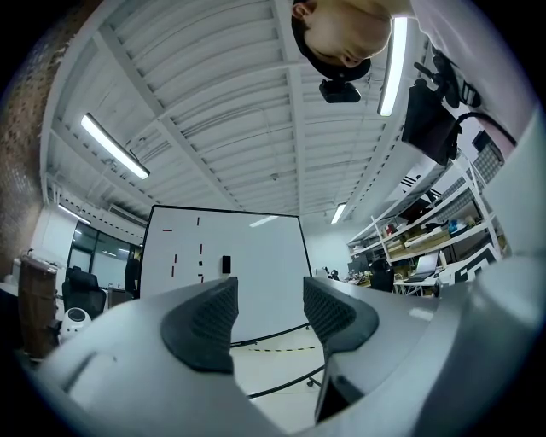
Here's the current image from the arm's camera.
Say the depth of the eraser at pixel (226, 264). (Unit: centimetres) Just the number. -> 77.2
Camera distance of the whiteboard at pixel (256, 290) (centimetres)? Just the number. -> 76.5
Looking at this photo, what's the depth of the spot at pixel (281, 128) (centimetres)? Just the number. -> 157.2
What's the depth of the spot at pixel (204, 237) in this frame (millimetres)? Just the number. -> 796
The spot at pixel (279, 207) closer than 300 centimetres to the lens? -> no
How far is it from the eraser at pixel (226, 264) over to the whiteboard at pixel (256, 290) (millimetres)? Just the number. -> 260
